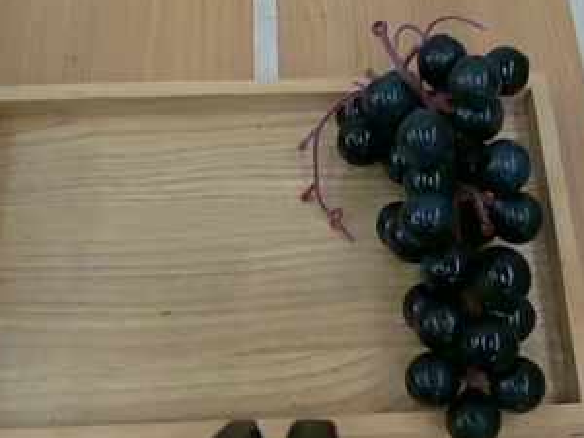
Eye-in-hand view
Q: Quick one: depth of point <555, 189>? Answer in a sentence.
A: From the viewpoint of this photo, point <555, 189> is 316 mm away.
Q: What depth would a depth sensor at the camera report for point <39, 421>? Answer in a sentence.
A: The estimated depth of point <39, 421> from the camera is 304 mm.
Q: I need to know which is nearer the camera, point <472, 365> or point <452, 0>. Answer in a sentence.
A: In the comparison between point <472, 365> and point <452, 0>, the closer to the camera is point <472, 365>.
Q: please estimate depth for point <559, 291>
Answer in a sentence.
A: Seen from the camera, point <559, 291> lies at a depth of 305 mm.
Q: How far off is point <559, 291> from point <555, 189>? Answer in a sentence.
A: The straight-line distance between point <555, 189> and point <559, 291> is 44 mm.
